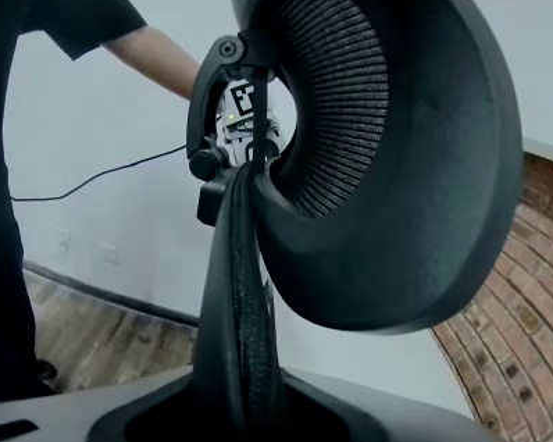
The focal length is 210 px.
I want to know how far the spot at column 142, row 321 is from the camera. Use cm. 91.8
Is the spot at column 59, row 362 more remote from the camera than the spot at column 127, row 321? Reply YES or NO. NO.
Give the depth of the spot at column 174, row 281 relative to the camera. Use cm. 91.1
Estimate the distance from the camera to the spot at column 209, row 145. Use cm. 33.5
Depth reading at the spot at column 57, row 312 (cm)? 70.3
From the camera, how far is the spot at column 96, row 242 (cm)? 77.9
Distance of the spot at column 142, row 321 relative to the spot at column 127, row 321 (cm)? 8.7
